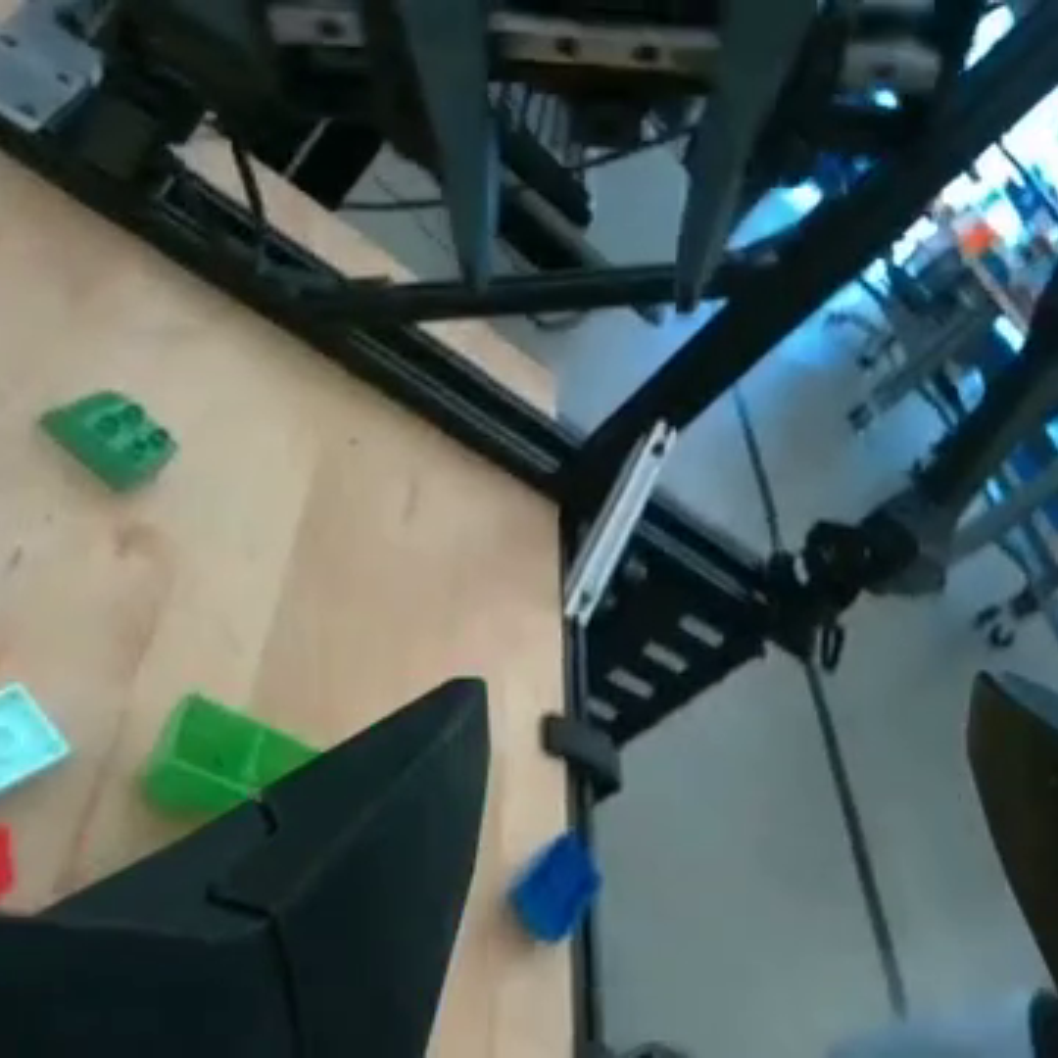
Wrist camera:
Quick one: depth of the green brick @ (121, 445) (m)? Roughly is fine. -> about 0.43 metres
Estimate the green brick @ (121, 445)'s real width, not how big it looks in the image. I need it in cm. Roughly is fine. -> about 5 centimetres
